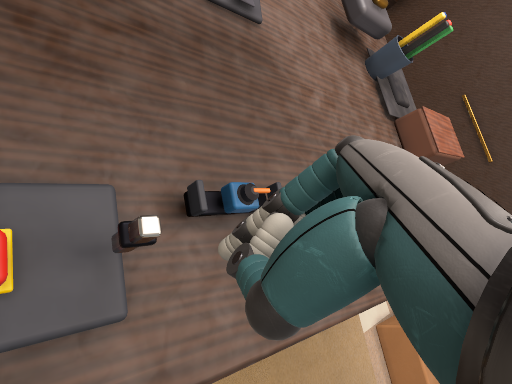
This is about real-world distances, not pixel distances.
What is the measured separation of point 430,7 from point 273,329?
2.337 metres

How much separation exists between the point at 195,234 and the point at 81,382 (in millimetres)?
193

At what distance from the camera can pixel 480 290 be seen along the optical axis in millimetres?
50

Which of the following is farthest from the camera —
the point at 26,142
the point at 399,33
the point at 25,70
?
the point at 399,33

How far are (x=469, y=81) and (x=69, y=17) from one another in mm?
1953

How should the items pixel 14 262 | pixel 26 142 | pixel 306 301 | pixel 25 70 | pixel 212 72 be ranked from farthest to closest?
pixel 212 72, pixel 25 70, pixel 26 142, pixel 14 262, pixel 306 301

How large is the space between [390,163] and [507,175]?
1.939 metres

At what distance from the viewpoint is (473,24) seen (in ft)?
5.539

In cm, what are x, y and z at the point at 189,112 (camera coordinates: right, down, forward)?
(-10.1, -12.1, 47.5)

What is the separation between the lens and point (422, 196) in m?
0.069

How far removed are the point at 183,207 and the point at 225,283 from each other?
11.7 centimetres

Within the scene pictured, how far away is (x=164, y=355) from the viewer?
0.345 metres

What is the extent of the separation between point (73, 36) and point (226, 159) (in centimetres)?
25.5

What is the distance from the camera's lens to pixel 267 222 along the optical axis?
12.2 centimetres

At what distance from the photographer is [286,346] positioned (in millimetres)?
456

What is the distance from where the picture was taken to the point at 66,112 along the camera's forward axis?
361mm

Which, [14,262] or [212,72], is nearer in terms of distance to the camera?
[14,262]

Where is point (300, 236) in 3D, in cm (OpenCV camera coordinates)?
(1.2, 1.2, 8.2)

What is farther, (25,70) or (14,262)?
(25,70)

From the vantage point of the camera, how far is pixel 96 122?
0.379 metres

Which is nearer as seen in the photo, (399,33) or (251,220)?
(251,220)

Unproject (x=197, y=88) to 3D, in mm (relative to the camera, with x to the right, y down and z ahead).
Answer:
(-94, -166, 501)

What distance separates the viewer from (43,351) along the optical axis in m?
0.282
